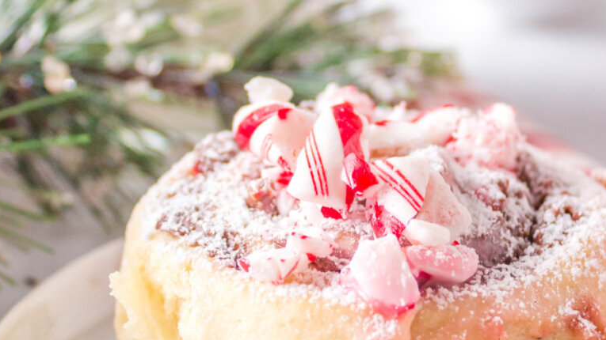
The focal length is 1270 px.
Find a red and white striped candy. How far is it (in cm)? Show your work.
Position in the image: (333, 162)
Endpoints: (323, 213), (346, 103)
Span in pixels = √((346 - 323)² + (213 - 103)²) = 112 px
True span ≈ 1.7 cm
Distance from the camera = focal length · true span / span in pixels = 1270 · 1.7 / 112 = 19.3 cm
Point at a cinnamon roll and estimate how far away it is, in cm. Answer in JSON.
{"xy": [386, 304], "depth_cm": 18.0}
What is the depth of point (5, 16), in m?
0.27
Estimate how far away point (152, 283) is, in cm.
20.1
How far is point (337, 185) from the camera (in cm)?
18.9
